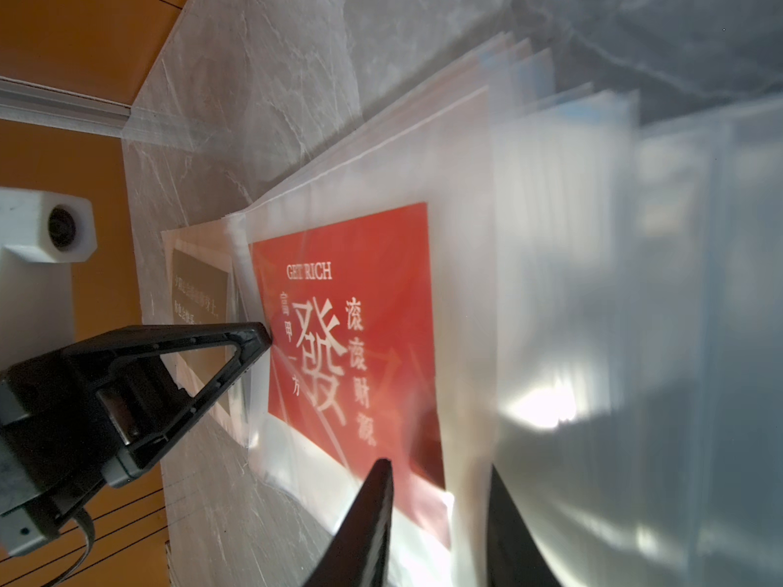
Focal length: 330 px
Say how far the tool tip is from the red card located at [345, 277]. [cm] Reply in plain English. Roughly 6.9 cm.
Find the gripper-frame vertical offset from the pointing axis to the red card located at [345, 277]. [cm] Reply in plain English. You'd move 3.6 cm up.
